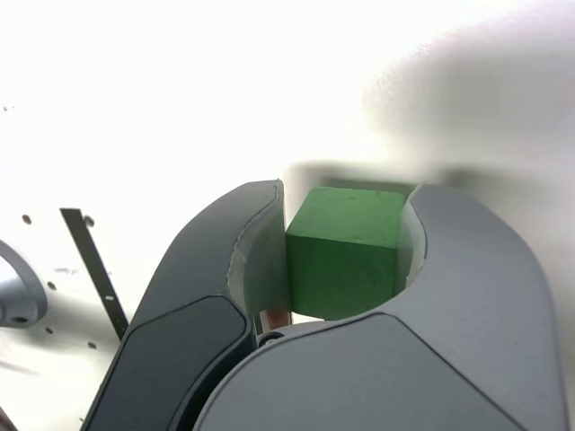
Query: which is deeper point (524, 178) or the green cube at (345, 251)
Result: point (524, 178)
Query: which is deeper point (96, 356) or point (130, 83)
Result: point (96, 356)
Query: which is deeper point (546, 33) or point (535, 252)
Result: point (535, 252)
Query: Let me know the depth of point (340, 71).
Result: 0.155 metres
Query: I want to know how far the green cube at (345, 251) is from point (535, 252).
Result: 0.111 metres
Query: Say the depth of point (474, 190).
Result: 0.161 metres
